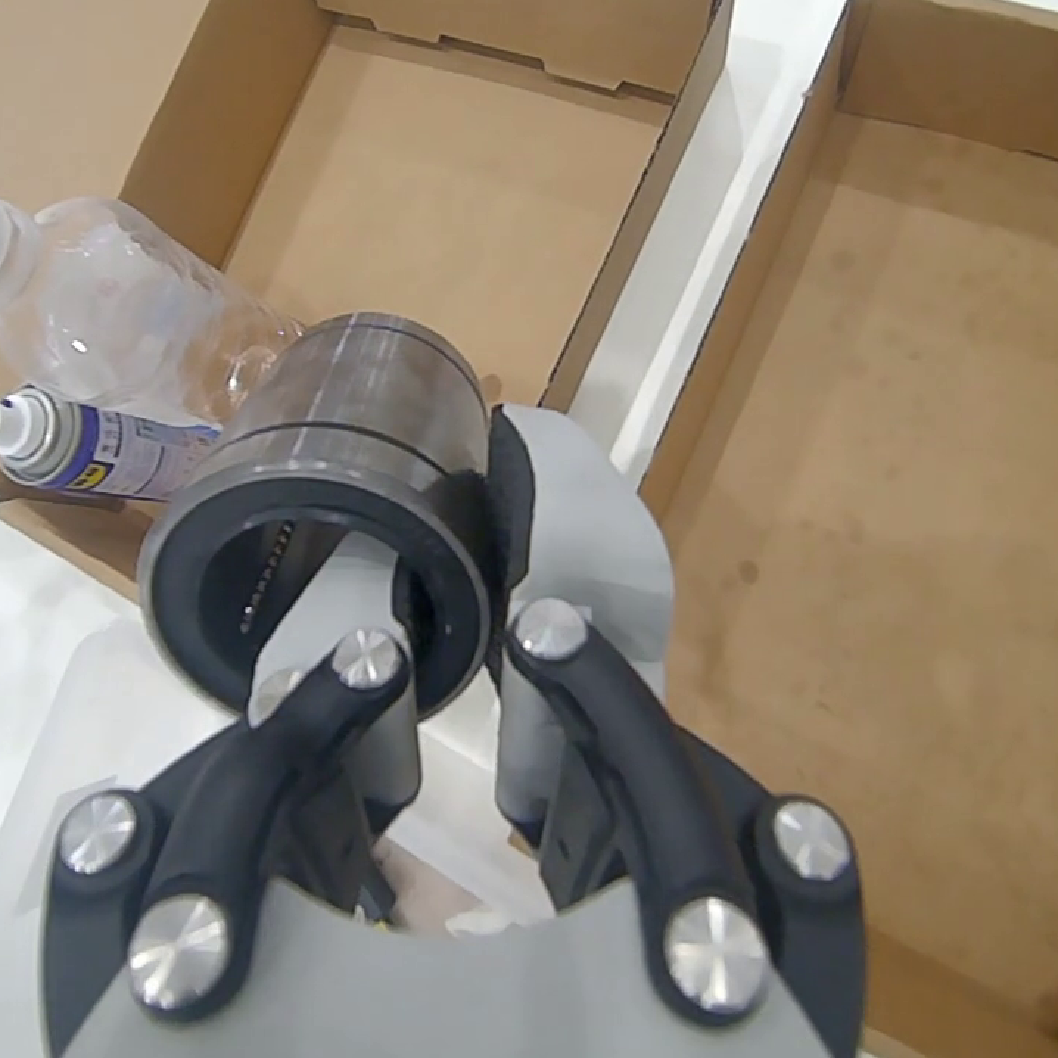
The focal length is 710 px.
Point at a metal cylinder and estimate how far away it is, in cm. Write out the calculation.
Position in the image: (369, 423)
Opposite edges: (164, 514), (482, 514)
Span in pixels = 482 − 164 = 318 px
Physical span ≈ 4.7 cm
Distance = focal length × physical span / span in pixels = 710 × 4.7 / 318 = 10.5 cm
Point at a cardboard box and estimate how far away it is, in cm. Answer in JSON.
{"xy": [1024, 488], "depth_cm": 25.4}
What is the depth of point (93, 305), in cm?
20.6
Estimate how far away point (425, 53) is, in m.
0.35
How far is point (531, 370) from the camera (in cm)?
31.3
